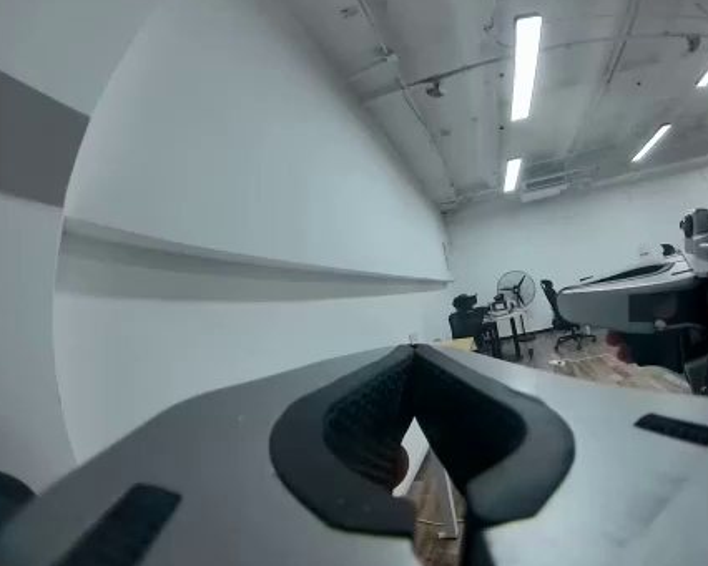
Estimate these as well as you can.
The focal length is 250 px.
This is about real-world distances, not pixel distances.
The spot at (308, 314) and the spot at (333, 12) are 1.92 m apart.
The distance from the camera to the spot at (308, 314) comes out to 1.35 m.
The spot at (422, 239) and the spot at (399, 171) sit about 0.92 m from each other.
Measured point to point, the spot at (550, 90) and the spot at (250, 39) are 3.16 m apart.
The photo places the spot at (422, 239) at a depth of 3.07 m.
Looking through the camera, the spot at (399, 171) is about 2.67 m away.
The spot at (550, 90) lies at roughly 1.77 m from the camera.
